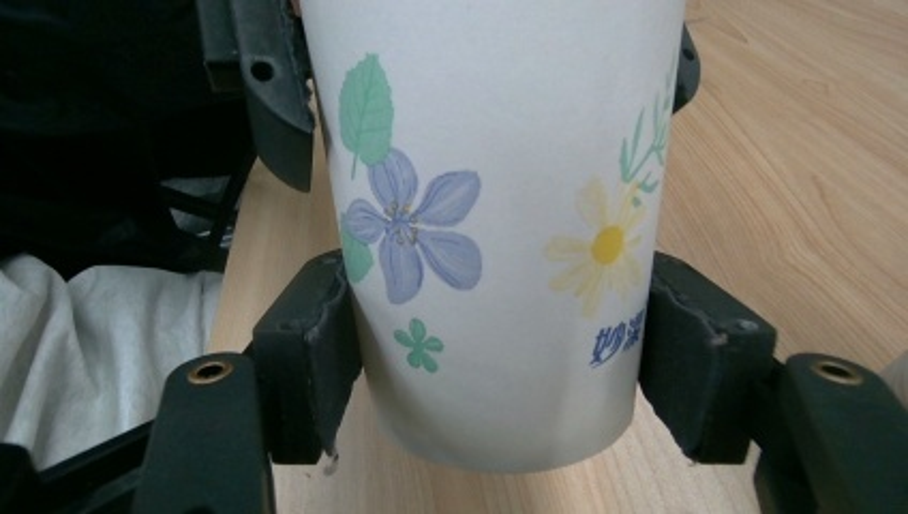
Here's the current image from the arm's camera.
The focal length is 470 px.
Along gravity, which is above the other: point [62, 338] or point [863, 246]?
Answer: point [62, 338]
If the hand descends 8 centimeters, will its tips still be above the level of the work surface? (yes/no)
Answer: yes
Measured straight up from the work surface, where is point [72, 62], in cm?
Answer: 12.1 centimeters
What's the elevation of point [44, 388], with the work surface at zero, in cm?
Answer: 2.4 centimeters
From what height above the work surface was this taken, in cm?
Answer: 19.9 centimeters
